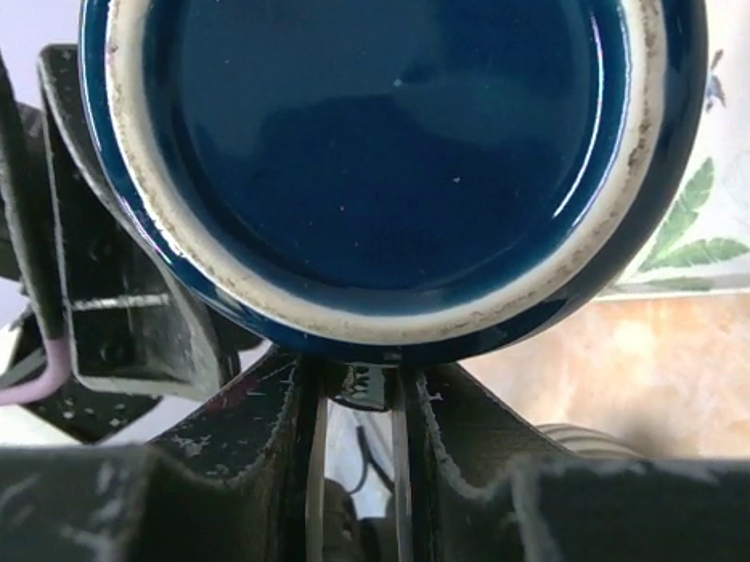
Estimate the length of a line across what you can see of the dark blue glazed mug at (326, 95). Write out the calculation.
True span ≈ 8.0 cm
Edge pixels: (85, 95), (701, 95)
Span in pixels = 701 - 85 = 616 px
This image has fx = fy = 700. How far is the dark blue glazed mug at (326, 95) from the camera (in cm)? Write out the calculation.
Depth = focal length * true span / span in pixels = 700 * 8.0 / 616 = 9.1 cm
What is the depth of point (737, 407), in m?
0.316
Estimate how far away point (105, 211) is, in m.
0.198
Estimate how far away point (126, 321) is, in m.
0.195
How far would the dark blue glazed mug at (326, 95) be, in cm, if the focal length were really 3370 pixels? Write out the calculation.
Depth = focal length * true span / span in pixels = 3370 * 8.0 / 616 = 43.8 cm
